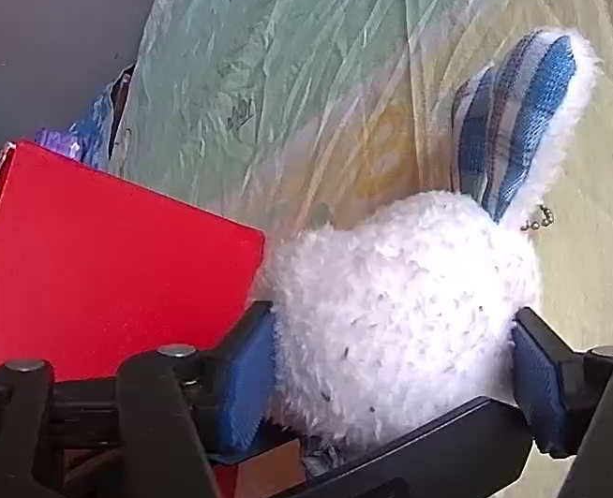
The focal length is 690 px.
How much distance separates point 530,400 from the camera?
0.366 ft

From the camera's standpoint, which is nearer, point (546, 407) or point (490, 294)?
point (546, 407)

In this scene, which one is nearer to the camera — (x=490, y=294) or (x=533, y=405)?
(x=533, y=405)

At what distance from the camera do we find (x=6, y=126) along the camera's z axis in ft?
3.732

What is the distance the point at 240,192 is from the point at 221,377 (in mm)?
280

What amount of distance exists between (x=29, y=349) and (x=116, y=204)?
0.075 metres

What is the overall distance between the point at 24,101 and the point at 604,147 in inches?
41.02

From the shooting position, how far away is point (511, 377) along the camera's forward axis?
12.7cm

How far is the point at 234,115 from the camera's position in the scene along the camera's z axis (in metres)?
0.421

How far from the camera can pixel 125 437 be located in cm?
7.9

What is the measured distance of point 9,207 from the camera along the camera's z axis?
10.55 inches

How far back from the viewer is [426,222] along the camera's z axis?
14.0cm

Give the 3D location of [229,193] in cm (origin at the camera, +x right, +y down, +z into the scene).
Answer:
(-4.4, -3.1, 39.3)

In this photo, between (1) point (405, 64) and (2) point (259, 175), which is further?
(2) point (259, 175)

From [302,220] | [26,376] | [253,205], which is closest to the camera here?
[26,376]

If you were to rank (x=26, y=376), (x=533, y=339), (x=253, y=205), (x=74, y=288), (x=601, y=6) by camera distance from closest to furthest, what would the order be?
(x=26, y=376) < (x=533, y=339) < (x=601, y=6) < (x=74, y=288) < (x=253, y=205)

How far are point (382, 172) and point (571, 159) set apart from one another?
0.092 meters

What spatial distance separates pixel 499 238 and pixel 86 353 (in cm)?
19.2

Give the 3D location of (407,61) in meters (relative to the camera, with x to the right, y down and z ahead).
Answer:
(0.041, -0.077, 0.277)

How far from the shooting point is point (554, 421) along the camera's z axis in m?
0.098

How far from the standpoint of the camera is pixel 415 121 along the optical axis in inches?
10.23

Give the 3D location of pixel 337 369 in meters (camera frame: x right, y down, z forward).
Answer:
(0.005, 0.022, 0.129)

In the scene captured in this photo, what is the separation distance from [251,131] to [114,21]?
546 millimetres
